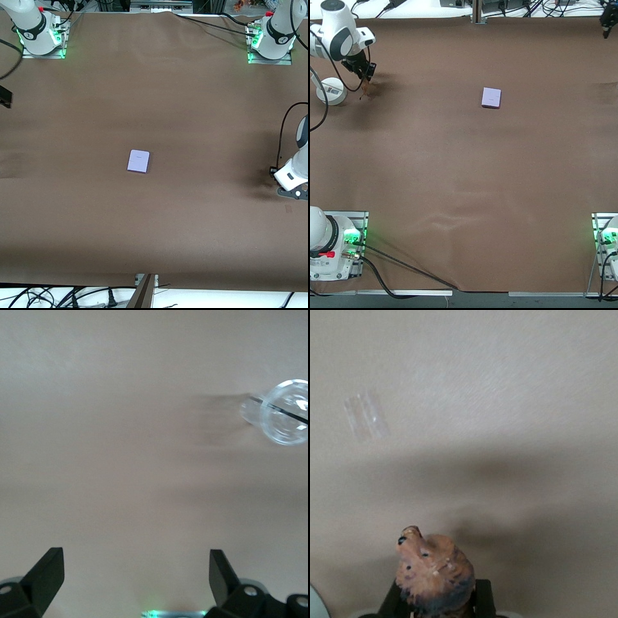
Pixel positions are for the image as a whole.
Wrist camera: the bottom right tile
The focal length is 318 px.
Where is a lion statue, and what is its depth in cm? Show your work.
Location: (435, 576)
Opposite edges: (405, 599), (471, 596)
Apparent size = √((471 − 405)² + (599 − 596)²) = 66 px
Physical size ≈ 3.0 cm
Distance = focal length × physical size / apparent size = 318 × 3.0 / 66 = 14.5 cm
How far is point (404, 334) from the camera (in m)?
0.19
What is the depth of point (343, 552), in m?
0.21
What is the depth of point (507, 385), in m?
0.19
